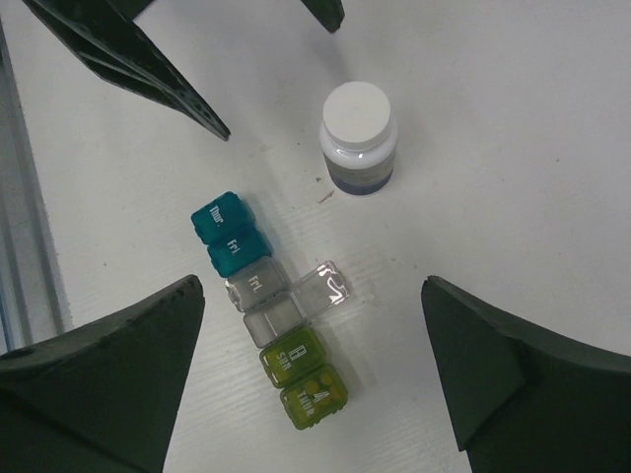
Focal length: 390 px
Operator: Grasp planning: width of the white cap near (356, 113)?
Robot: Maybe 3.8 cm.
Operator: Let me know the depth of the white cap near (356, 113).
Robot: The depth is 21.8 cm.
